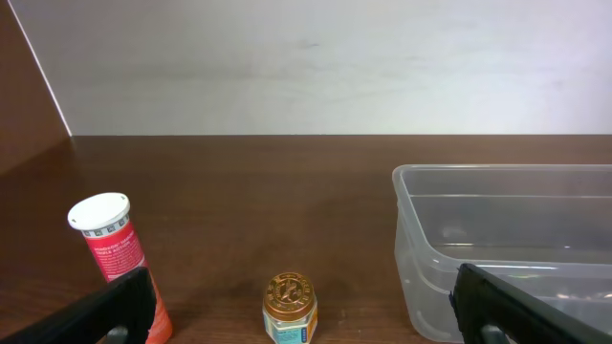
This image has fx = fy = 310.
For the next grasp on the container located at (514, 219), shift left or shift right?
right
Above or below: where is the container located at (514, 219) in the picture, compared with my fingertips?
above
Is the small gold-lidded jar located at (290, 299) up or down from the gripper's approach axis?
down
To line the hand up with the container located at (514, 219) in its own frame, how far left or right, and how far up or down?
21.2 cm to the right, 10.9 cm down
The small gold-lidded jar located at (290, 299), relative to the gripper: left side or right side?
left
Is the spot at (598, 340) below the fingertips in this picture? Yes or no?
yes
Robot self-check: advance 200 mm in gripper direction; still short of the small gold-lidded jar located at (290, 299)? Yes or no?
no
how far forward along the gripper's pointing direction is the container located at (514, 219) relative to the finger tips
about 19.1 cm
